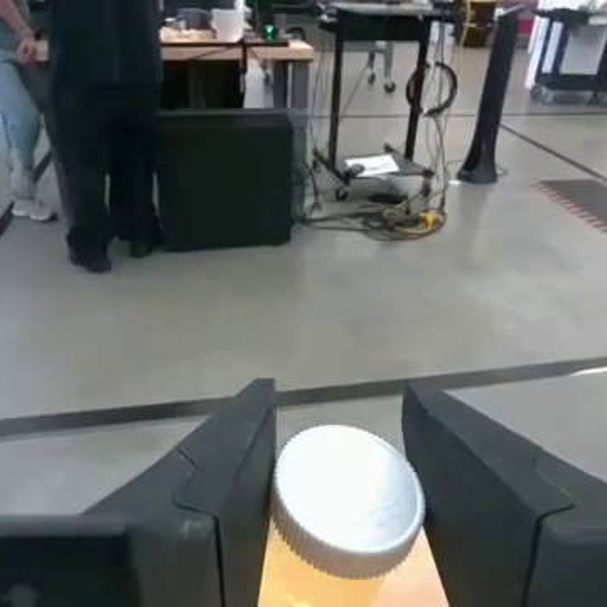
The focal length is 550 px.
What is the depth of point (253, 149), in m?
2.32
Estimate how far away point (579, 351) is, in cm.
191.5
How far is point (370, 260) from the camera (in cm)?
247.6
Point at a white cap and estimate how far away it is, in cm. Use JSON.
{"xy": [348, 503], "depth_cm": 8.7}
